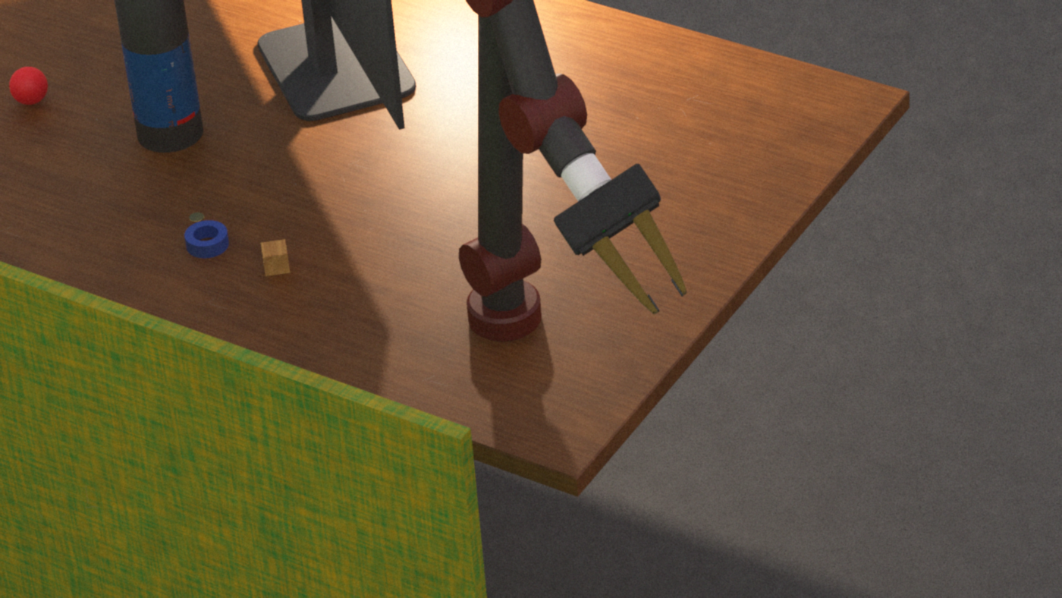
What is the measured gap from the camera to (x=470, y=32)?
14.461ft

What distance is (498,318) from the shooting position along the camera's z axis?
3.859 m

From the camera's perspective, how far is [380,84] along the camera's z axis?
13.462 feet

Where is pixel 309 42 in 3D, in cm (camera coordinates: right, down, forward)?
(-29.9, -34.5, 433.7)

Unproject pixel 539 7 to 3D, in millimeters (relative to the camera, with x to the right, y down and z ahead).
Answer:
(12, -403, 4446)

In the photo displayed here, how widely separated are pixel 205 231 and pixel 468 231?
334mm

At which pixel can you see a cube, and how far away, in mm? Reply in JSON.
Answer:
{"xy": [275, 257], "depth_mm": 3992}

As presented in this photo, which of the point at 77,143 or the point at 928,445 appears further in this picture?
the point at 928,445

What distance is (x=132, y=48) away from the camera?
4136 mm

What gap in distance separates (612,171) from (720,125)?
16.8 centimetres

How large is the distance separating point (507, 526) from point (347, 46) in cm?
80.2

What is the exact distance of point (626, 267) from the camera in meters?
3.549

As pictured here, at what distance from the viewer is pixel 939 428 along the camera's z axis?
4.862 m

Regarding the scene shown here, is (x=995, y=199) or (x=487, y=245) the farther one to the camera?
(x=995, y=199)

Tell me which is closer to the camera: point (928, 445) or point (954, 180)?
point (928, 445)

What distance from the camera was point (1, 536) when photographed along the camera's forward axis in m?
3.957

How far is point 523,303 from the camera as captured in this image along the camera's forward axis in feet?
12.726

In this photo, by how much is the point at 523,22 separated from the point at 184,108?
792 mm
